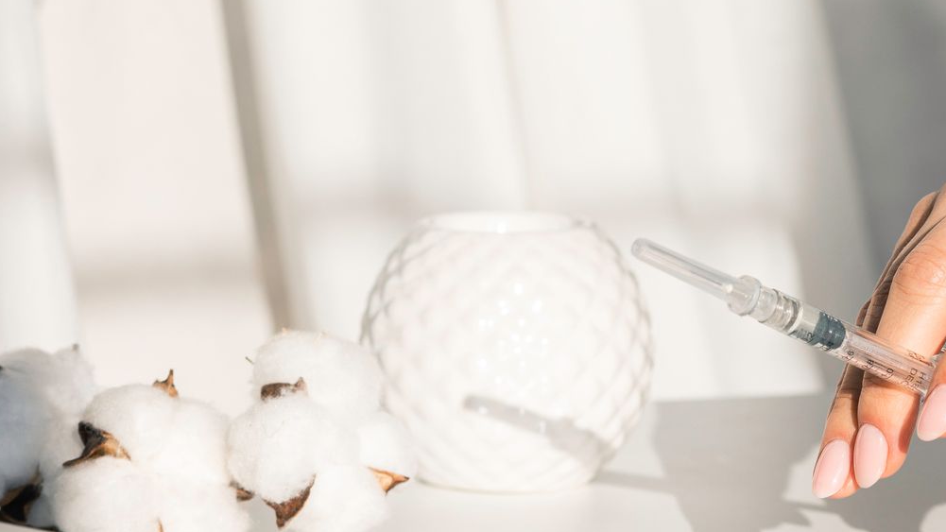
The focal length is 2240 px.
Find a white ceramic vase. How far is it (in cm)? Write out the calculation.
Pixel: (508, 348)
Edge pixels: (429, 217), (593, 474)
Apparent size = sqrt((593 - 429)**2 + (474 - 217)**2) = 305 px
True size ~ 11.0 cm
Depth = focal length * true size / apparent size = 2240 * 11.0 / 305 = 80.8 cm
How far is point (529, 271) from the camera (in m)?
0.80
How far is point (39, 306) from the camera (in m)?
1.13
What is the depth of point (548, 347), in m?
0.80
